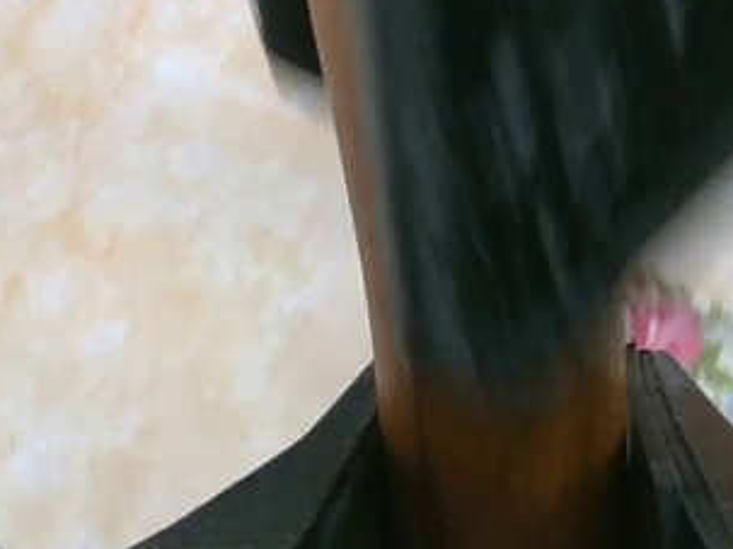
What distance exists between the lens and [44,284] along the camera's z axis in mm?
446

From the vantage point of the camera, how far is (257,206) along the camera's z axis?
43.5cm

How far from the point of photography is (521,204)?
0.268 feet

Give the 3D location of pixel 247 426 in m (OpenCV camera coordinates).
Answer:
(-0.041, 0.055, 0.390)

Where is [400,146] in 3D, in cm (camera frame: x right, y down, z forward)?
(0.3, -1.0, 8.0)

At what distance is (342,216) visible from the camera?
0.421m

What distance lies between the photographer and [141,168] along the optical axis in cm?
46.1

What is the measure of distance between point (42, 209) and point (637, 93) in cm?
42.0

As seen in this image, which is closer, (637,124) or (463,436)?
(637,124)

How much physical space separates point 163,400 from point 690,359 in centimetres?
19.4

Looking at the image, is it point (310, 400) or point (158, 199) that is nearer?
point (310, 400)

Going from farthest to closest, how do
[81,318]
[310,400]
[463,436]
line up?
[81,318] → [310,400] → [463,436]

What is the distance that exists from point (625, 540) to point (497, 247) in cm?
5.0

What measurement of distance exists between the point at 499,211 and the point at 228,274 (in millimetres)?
348

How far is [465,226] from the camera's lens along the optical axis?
0.083 metres

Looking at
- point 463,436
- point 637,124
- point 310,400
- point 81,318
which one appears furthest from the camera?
point 81,318

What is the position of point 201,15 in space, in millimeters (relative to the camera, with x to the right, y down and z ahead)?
(-74, -120, 495)

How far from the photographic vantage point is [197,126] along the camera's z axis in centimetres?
46.4

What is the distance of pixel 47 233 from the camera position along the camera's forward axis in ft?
1.506

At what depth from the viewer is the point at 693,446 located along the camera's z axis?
4.21 inches

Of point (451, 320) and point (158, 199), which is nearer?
point (451, 320)

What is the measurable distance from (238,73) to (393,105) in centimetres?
40.6
